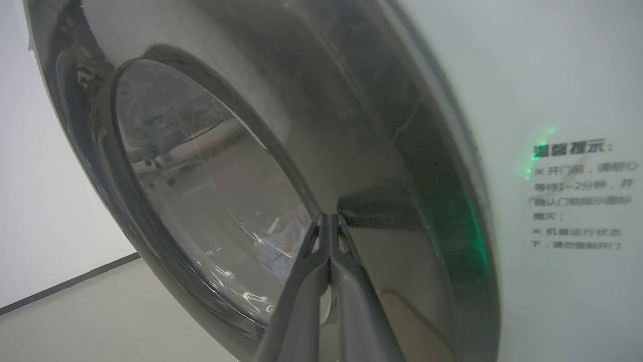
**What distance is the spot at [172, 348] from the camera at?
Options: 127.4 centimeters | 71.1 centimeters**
71.1 centimeters

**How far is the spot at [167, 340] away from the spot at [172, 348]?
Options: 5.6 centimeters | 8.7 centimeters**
5.6 centimeters

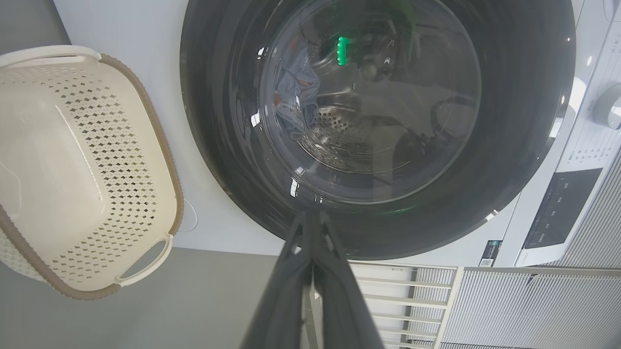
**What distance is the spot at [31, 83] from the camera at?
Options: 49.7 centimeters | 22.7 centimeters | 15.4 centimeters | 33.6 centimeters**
33.6 centimeters

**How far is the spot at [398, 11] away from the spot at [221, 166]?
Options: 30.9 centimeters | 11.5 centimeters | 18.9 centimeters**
30.9 centimeters

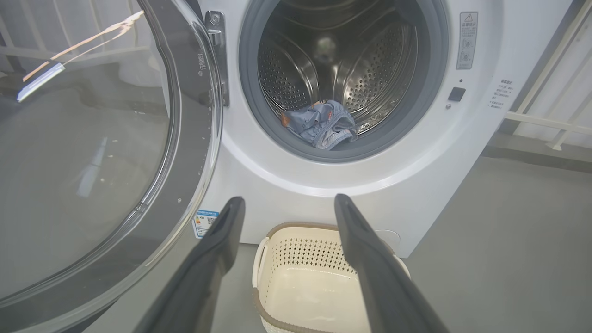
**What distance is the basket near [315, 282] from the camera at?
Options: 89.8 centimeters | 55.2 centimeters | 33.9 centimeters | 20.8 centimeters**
55.2 centimeters

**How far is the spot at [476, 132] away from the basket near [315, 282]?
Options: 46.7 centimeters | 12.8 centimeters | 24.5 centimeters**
46.7 centimeters

